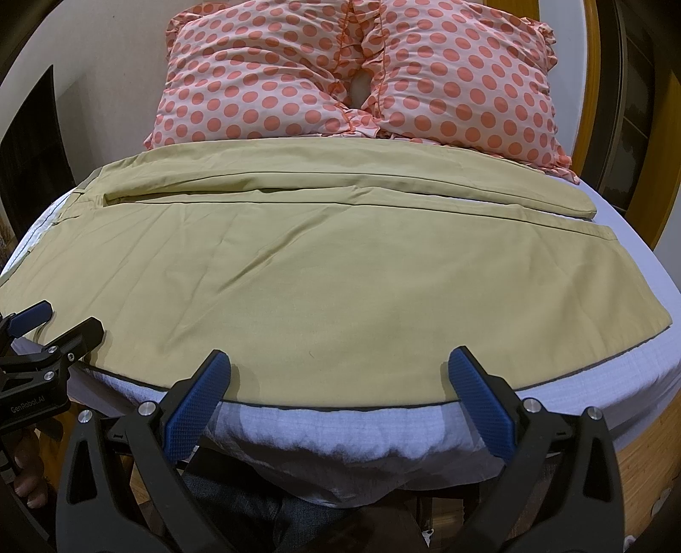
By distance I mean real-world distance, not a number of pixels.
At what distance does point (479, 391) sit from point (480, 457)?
0.04 meters

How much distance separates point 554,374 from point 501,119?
0.42m

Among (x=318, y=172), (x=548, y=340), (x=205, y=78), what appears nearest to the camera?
(x=548, y=340)

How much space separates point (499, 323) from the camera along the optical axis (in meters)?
0.13

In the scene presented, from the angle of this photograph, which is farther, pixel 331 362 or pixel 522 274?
pixel 522 274

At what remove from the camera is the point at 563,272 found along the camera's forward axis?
16.0 cm

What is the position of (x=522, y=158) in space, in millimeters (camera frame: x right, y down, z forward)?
(331, -220, 364)

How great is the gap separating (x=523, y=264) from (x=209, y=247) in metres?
0.24

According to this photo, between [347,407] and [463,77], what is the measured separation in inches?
18.79

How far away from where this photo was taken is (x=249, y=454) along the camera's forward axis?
9.8cm

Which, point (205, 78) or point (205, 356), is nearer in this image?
point (205, 356)

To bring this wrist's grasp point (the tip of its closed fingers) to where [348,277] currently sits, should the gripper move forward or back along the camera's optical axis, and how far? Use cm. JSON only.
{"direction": "forward", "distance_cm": 3.0}

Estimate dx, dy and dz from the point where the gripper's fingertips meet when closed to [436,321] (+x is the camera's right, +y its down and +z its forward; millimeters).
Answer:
(49, -13, 4)

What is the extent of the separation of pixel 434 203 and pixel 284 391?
0.664 ft

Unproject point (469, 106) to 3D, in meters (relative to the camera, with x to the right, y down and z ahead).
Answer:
(0.210, -0.281, 0.328)

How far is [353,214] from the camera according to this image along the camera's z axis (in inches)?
8.26

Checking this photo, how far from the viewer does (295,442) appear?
0.09 metres

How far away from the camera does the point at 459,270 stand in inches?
6.42

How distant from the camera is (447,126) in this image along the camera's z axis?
0.36 m

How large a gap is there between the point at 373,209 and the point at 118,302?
0.708 ft

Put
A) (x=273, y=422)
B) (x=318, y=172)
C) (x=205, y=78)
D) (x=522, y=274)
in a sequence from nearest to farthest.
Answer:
(x=273, y=422) → (x=522, y=274) → (x=318, y=172) → (x=205, y=78)

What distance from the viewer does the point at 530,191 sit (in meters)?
0.26

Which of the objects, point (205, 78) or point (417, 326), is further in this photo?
point (205, 78)

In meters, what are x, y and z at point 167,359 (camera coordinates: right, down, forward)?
(-0.092, 0.043, 0.113)

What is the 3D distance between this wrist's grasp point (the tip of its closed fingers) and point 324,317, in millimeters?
20

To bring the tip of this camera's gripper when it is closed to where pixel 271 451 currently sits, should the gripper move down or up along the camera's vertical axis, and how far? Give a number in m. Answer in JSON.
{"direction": "down", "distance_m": 0.040}

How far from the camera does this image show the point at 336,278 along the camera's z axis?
159 mm
